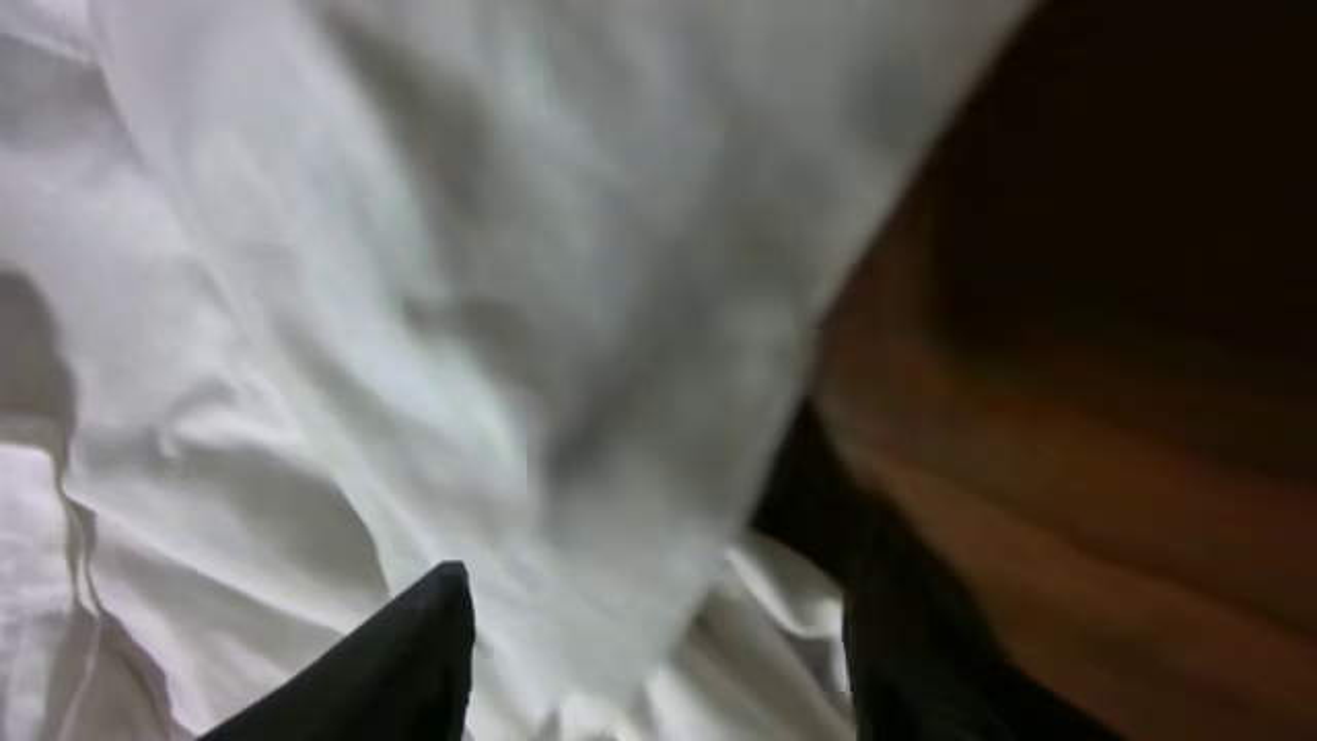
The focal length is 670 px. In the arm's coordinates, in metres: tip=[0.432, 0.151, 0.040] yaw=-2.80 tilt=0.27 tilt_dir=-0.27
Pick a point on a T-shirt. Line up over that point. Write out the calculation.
T-shirt: at (410, 309)
Spot straight below the gripper: (697, 494)
Offset right in the picture ~ -0.060 m
Offset up in the picture ~ 0.034 m
Picture right, in the arm's axes = (cos(yaw), sin(yaw)) = (cos(-2.80), sin(-2.80)) = (-0.942, -0.335)
Picture up, in the arm's axes = (-sin(yaw), cos(yaw)) = (0.335, -0.942)
Move = offset right * picture right + offset up * picture up = -0.060 * (-0.942, -0.335) + 0.034 * (0.335, -0.942) = (0.068, -0.012) m
Goal = tip + move = (0.432, 0.151) + (0.068, -0.012) = (0.500, 0.139) m
Length of the move = sqrt(0.068**2 + (-0.012)**2) = 0.069 m
Lined up before the move (within 0.02 m)? 0.069 >= 0.02, so no
